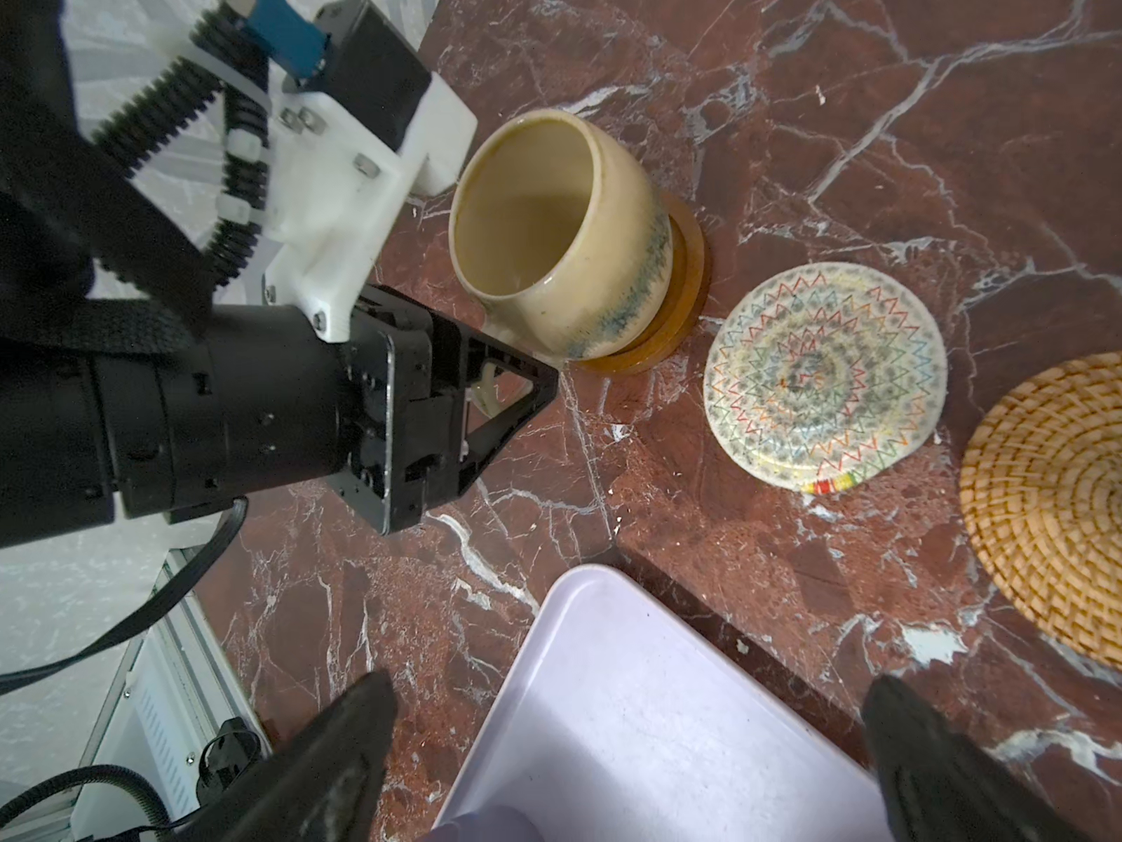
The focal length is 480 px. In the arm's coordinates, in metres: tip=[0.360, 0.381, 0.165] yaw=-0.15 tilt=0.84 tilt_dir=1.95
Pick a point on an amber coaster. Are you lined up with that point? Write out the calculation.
Amber coaster: at (687, 292)
Spot straight below the gripper: (773, 607)
Offset right in the picture ≈ -0.031 m
Offset up in the picture ≈ 0.152 m
Picture right, in the arm's axes = (cos(yaw), sin(yaw)) = (cos(-0.15), sin(-0.15)) = (0.989, -0.149)
Picture up, in the arm's axes = (-sin(yaw), cos(yaw)) = (0.149, 0.989)
Move = offset right × picture right + offset up × picture up = -0.031 × (0.989, -0.149) + 0.152 × (0.149, 0.989) = (-0.008, 0.155) m
New position = tip + move = (0.360, 0.381) + (-0.008, 0.155) = (0.352, 0.536) m
Length of the move = √((-0.008)² + 0.155²) = 0.155 m
Lined up (within 0.02 m)? 0.155 ≥ 0.02, so no
